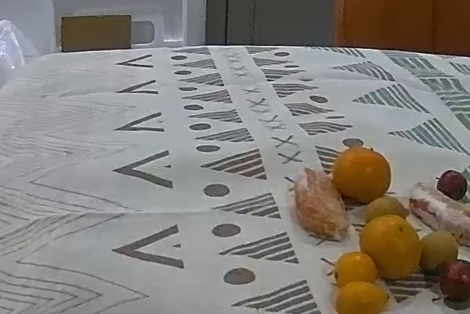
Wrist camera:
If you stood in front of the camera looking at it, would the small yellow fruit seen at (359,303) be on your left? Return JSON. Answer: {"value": "yes"}
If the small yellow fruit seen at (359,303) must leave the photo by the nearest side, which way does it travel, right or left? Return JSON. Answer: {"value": "right"}
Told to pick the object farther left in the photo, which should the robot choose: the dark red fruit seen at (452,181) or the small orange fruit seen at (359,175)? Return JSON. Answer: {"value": "the small orange fruit"}
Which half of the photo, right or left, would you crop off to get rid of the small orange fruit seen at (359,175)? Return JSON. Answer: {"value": "right"}
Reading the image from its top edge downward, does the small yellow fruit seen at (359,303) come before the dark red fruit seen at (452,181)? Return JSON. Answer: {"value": "no"}
